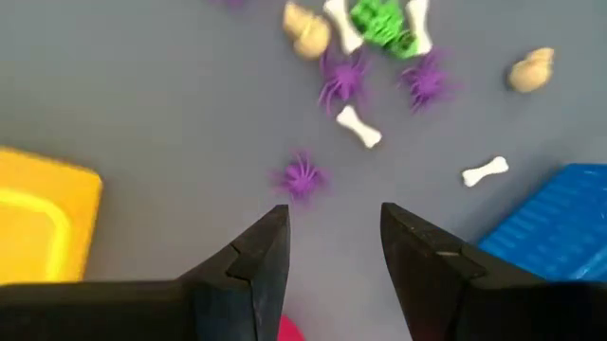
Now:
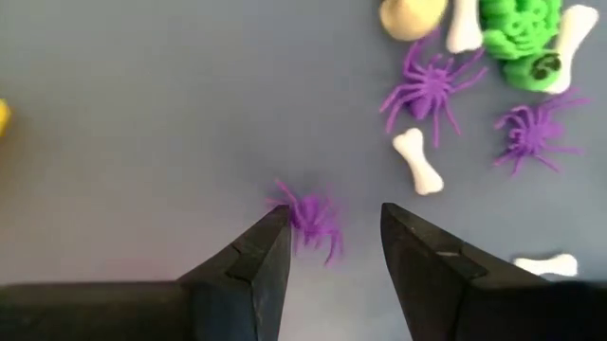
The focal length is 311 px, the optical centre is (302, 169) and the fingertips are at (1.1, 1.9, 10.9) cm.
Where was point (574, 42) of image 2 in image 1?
[420, 19]
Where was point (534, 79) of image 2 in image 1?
[403, 50]
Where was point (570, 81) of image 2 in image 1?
[432, 43]
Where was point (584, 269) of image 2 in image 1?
[511, 163]
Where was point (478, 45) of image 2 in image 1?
[360, 44]
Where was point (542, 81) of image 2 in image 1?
[408, 50]
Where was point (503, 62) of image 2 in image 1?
[384, 47]
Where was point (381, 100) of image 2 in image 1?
[317, 96]
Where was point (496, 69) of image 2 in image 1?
[382, 52]
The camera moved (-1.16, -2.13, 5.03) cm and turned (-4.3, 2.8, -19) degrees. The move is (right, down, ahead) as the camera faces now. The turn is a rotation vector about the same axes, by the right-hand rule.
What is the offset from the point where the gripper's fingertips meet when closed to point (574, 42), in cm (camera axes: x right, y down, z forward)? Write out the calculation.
Match in image 1: (420, 19)
Lens distortion: small
Without the rotation = (420, 19) rotated by (4.3, -2.8, 19) degrees = (453, 39)
Shift in x = 453 - 574 = -121 px
Pixels from centre = 453 - 302 = 151 px
Depth = (focal length * move right - pixels from centre * move ahead) / shift = (311 * (-1.16) - 151 * 5.03) / (-121) = (-360.76 - 759.53) / (-121) = -1120.29 / (-121) = 9.3 cm
Right of the camera = (x - centre x) * depth / focal length = (574 - 302) * 9.3 / 311 = 8.1 cm
Down from the camera = (y - centre y) * depth / focal length = (42 - 169) * 9.3 / 311 = -3.8 cm
From the fingertips = (right, down, depth) - fingertips = (8.1, -3.8, 9.3) - (1.1, 1.9, 10.9) = (7.0, -5.7, -1.6) cm
Is that point where the fingertips would close? no
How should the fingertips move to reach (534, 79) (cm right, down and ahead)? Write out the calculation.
Match in image 1: (403, 50)
Lens distortion: small
Without the rotation = (403, 50) rotated by (4.3, -2.8, 19) degrees = (426, 63)
Shift in x = 426 - 534 = -108 px
Pixels from centre = 426 - 302 = 124 px
Depth = (focal length * move right - pixels from centre * move ahead) / shift = (311 * (-1.16) - 124 * 5.03) / (-108) = (-360.76 - 623.72) / (-108) = -984.48 / (-108) = 9.1 cm
Right of the camera = (x - centre x) * depth / focal length = (534 - 302) * 9.1 / 311 = 6.8 cm
Down from the camera = (y - centre y) * depth / focal length = (79 - 169) * 9.1 / 311 = -2.6 cm
From the fingertips = (right, down, depth) - fingertips = (6.8, -2.6, 9.1) - (1.1, 1.9, 10.9) = (5.7, -4.5, -1.8) cm
Is that point where the fingertips would close? no
